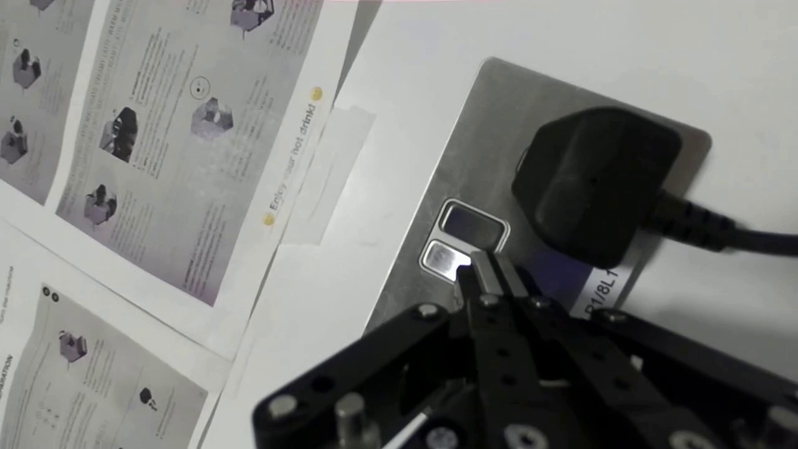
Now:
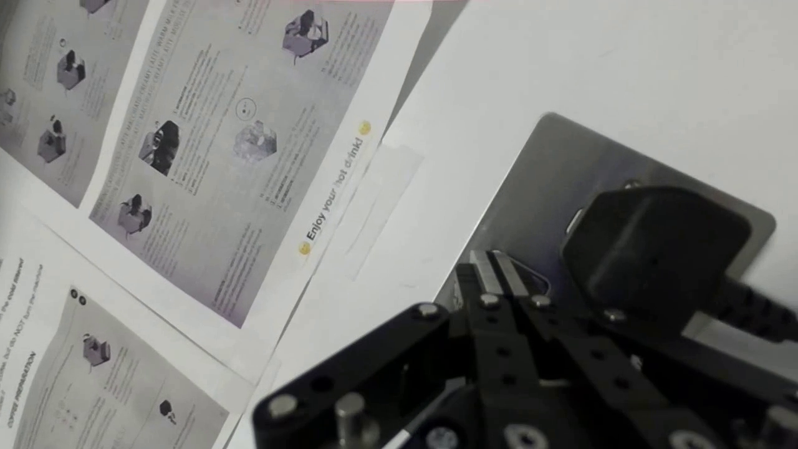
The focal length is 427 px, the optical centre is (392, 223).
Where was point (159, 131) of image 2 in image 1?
[118, 119]
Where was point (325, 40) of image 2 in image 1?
[271, 12]
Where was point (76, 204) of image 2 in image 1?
[42, 202]
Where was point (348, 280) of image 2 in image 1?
[313, 246]
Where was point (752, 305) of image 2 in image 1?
[692, 216]
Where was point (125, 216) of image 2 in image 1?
[91, 208]
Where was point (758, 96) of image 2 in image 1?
[682, 21]
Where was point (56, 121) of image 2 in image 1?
[16, 121]
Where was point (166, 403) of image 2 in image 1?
[145, 390]
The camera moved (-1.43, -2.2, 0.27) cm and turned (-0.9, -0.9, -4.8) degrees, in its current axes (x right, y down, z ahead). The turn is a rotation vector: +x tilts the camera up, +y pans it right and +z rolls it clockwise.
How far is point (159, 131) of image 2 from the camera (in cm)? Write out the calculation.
In image 1: (118, 119)
Lens distortion: small
Corrected for the turn = (118, 119) rotated by (0.9, 0.9, 4.8) degrees = (136, 91)
Shift in y = 91 - 131 = -40 px
Pixels from centre = 91 - 223 = -132 px
Depth = (focal length × move down - pixels from centre × move ahead) / shift = (427 × (-2.2) - (-132) × 0.27) / (-40) = (-939.4 - (-35.64)) / (-40) = -903.76 / (-40) = 22.6 cm
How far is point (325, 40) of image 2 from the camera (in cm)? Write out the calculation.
In image 1: (271, 12)
Lens distortion: small
Corrected for the turn = (271, 12) rotated by (0.9, 0.9, 4.8) degrees = (296, -5)
Shift in y = -5 - 40 = -45 px
Pixels from centre = -5 - 223 = -228 px
Depth = (focal length × move down - pixels from centre × move ahead) / shift = (427 × (-2.2) - (-228) × 0.27) / (-45) = (-939.4 - (-61.56)) / (-45) = -877.84 / (-45) = 19.5 cm
